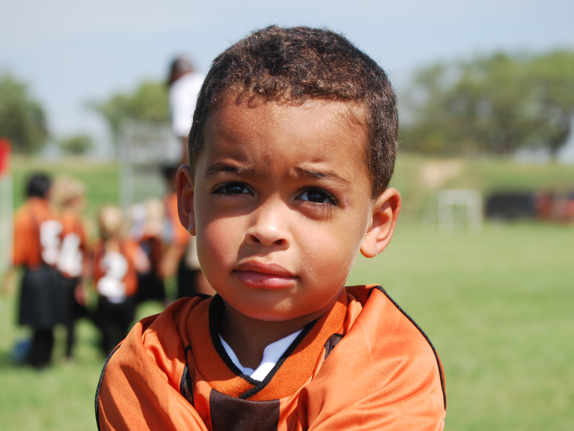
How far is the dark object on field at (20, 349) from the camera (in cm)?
536.7
